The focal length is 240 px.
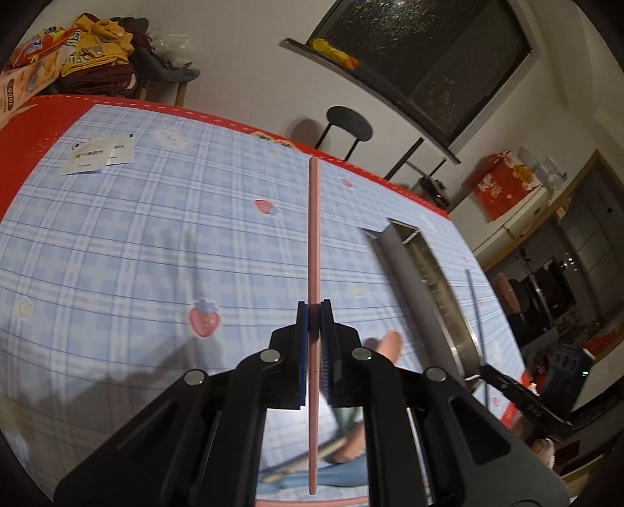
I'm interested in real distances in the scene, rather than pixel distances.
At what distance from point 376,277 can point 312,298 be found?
0.695 feet

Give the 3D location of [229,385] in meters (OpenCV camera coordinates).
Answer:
(-0.025, 0.041, 0.061)

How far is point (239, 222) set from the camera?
244 mm

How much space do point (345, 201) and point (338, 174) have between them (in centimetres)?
8.9

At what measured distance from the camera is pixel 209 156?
0.930ft

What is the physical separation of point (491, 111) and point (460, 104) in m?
0.300

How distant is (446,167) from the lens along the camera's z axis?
1634mm

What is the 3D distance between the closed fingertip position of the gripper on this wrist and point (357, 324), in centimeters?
13.0

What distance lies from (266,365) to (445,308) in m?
0.357

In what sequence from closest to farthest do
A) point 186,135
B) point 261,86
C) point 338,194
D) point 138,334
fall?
point 138,334 → point 186,135 → point 338,194 → point 261,86

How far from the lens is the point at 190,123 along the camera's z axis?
1.013 ft

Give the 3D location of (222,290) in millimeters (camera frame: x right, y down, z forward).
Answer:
(-74, 33, 188)

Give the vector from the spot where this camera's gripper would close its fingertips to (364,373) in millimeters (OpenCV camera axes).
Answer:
(18, 6, -60)

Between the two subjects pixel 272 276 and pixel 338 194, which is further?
pixel 338 194

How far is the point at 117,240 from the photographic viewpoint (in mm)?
154

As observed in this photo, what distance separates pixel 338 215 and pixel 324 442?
29.5 centimetres

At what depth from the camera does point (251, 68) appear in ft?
2.674

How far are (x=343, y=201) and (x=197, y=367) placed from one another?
0.329 metres

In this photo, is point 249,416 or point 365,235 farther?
point 365,235

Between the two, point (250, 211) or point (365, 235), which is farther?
point (365, 235)

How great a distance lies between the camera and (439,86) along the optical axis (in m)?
1.169

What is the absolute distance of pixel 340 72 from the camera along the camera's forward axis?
916 millimetres

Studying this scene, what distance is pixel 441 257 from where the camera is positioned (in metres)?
0.498

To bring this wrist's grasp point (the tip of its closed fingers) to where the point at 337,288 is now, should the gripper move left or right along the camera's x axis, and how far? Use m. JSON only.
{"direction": "right", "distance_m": 0.028}

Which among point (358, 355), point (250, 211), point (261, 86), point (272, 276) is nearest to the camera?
point (358, 355)

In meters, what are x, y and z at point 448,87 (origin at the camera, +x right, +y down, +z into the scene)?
(0.945, -1.123, 1.176)

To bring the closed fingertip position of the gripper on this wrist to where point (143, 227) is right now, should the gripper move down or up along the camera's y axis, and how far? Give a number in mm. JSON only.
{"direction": "up", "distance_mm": 55}
